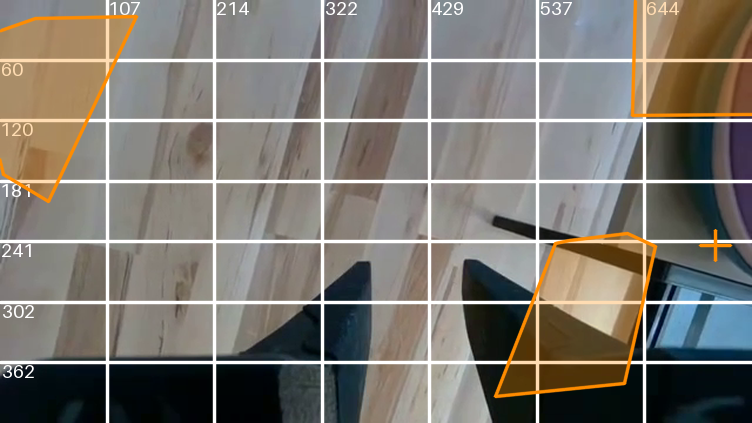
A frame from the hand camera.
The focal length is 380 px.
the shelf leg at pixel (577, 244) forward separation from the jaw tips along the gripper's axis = 5 inches
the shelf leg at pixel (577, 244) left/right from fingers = 5 inches right
